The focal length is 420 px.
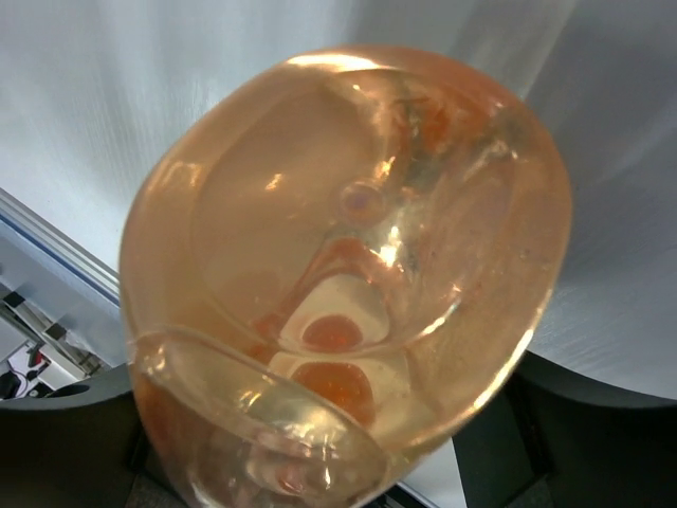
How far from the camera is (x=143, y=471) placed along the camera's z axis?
0.253ft

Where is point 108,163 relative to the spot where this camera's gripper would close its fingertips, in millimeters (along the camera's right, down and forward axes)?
(-120, -69, 64)

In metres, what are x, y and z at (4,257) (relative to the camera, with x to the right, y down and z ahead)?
(-0.493, -0.001, 0.597)

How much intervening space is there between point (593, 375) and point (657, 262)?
53 millimetres

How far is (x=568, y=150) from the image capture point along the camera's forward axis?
0.091 m

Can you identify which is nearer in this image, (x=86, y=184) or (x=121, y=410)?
(x=121, y=410)

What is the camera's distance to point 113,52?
14.9cm

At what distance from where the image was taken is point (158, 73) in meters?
0.144

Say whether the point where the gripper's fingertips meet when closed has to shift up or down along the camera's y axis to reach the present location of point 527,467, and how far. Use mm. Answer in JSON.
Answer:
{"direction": "down", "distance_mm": 19}

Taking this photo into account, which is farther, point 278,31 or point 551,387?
point 278,31

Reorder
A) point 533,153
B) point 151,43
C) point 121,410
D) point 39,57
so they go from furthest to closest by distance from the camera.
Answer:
point 39,57 > point 151,43 > point 533,153 > point 121,410

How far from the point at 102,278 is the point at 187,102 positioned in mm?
304

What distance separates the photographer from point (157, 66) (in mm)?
141

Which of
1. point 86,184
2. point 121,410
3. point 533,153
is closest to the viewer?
point 121,410

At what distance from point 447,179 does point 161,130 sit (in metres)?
0.122

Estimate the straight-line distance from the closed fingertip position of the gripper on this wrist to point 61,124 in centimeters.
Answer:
17.8

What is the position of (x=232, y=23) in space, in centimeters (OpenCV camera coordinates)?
(-3.1, -6.5, 11.3)

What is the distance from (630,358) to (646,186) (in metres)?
0.060

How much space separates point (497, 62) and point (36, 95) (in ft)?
0.726

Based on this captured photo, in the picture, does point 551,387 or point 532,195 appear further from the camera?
point 532,195

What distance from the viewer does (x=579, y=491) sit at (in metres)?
0.063

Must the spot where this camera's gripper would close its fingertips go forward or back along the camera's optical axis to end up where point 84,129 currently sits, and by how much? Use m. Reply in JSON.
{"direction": "forward", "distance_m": 0.052}

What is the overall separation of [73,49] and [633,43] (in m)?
0.185

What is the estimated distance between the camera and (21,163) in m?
0.283

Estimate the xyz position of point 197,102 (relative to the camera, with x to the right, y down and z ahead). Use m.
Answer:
(-0.051, -0.054, 0.143)

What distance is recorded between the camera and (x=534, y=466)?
0.073m

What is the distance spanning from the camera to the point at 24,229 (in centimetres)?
41.2
